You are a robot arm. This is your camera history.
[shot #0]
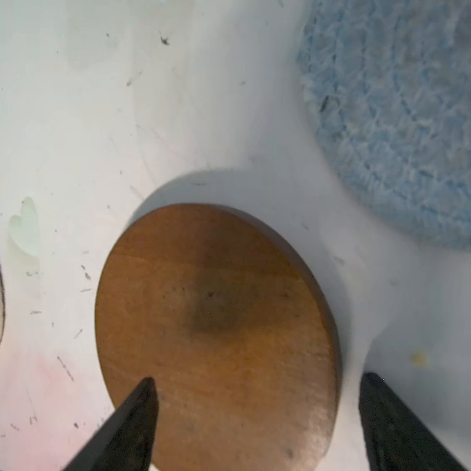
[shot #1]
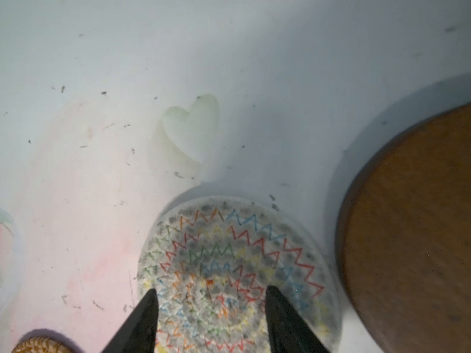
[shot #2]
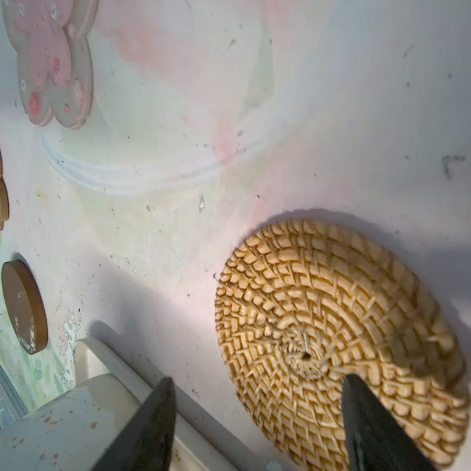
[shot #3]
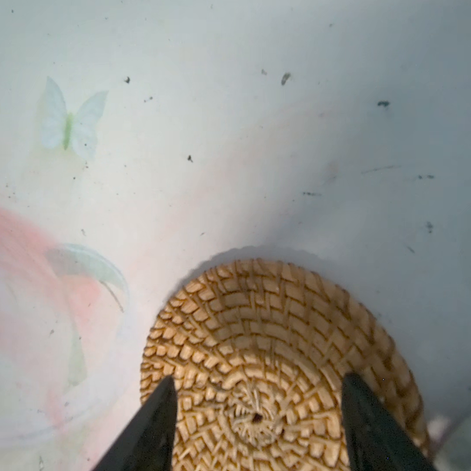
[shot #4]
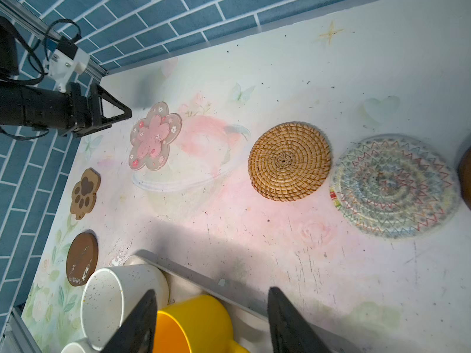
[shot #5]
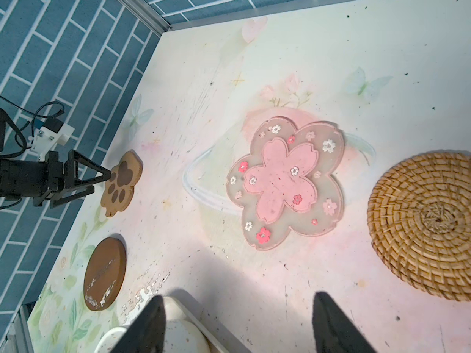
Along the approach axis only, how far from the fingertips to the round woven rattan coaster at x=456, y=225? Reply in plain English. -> 0.095 meters from the fingertips.
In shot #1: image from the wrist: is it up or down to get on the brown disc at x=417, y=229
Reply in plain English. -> The gripper should go up.
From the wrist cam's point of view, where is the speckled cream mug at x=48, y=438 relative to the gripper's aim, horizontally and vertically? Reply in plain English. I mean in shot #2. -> Move the gripper 0.119 meters to the left and 0.093 meters down.
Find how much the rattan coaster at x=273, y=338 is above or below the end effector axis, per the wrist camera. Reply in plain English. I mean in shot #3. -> 0.007 meters up.
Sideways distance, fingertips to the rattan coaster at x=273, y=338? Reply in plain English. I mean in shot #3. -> About 0.007 meters to the right.
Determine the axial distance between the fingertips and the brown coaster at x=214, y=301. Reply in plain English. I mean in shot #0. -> About 0.021 meters, forward only.
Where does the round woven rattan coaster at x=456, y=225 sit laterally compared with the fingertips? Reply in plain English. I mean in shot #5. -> My estimate is 0.173 meters to the right.
